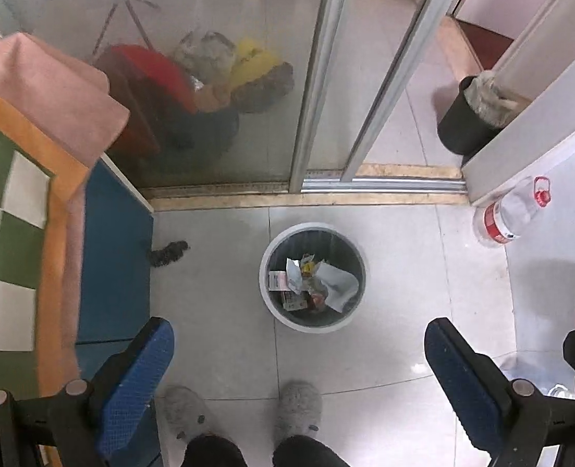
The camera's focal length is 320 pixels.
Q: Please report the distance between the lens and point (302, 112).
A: 25.0 in
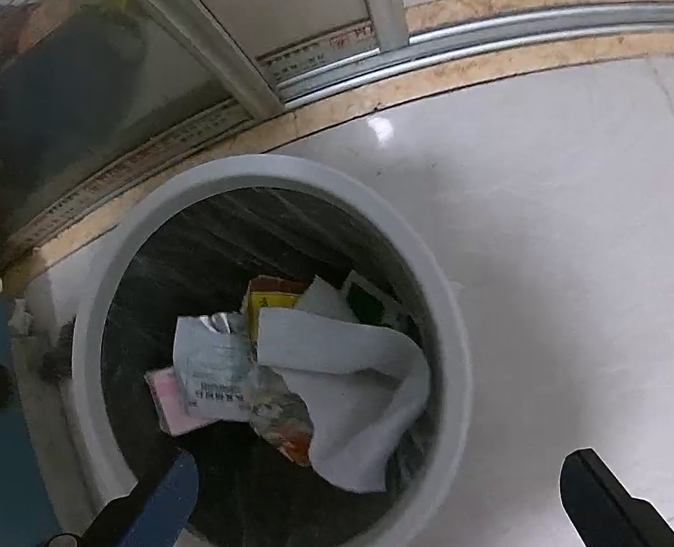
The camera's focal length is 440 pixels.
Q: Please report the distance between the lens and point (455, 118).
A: 18.4 in
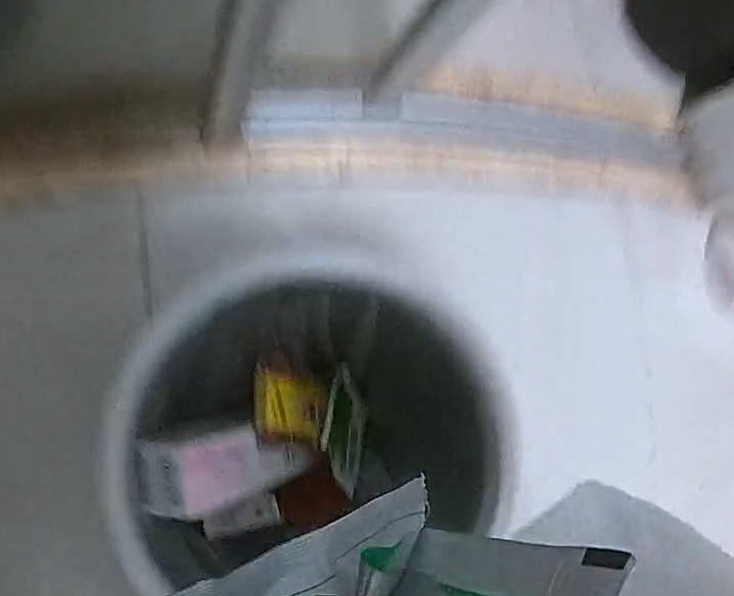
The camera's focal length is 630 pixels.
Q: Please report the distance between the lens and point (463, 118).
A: 28.3 in
